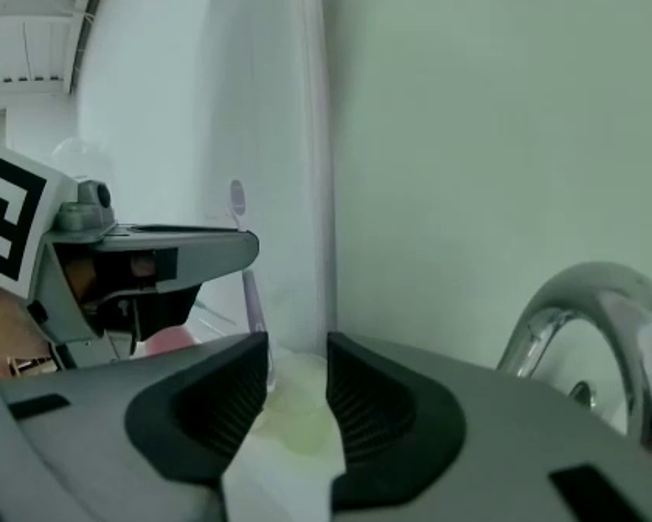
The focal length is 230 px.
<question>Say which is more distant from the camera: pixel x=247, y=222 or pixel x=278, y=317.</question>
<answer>Pixel x=278, y=317 sits farther back.</answer>
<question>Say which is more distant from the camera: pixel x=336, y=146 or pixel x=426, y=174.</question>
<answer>Pixel x=336, y=146 sits farther back.</answer>
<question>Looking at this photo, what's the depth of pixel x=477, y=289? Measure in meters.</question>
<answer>Roughly 0.335 m from the viewpoint.</answer>
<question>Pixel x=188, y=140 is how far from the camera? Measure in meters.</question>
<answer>The camera is 0.330 m from pixel x=188, y=140.</answer>
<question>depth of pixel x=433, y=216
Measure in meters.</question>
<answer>Approximately 0.334 m.</answer>
